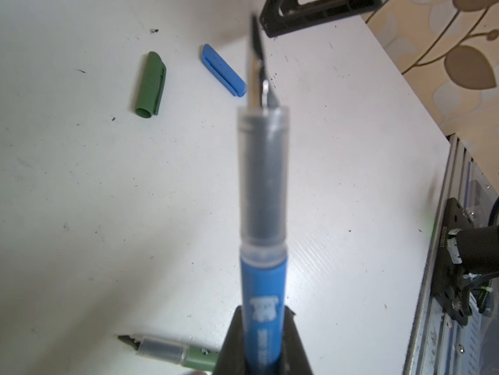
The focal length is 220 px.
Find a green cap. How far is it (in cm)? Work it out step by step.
Location: (154, 75)
Opposite edges: (144, 117), (159, 55)
Size in pixels = √((159 − 144)² + (117 − 55)²) = 64 px
Physical size ≈ 5.6 cm
Distance = focal length × physical size / size in pixels = 220 × 5.6 / 64 = 19.2 cm
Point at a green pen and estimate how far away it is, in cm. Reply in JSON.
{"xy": [182, 354], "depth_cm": 14.3}
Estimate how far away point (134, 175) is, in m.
0.166
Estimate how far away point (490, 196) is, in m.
0.513
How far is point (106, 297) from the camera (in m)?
0.139
